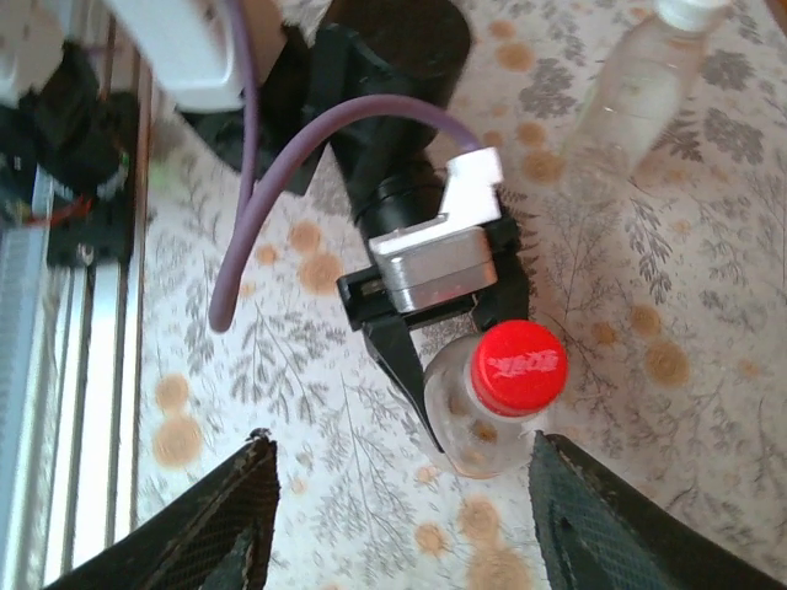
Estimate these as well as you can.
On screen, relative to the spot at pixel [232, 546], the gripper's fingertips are higher.
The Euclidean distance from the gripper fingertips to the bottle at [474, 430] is 13.4 cm.
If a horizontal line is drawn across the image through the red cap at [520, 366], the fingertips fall below it.
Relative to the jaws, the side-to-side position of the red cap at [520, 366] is 3.7 cm to the right.
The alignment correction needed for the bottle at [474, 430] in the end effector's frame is 3.4 cm to the right and 8.3 cm down.
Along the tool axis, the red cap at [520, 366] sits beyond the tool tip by 5.3 cm.
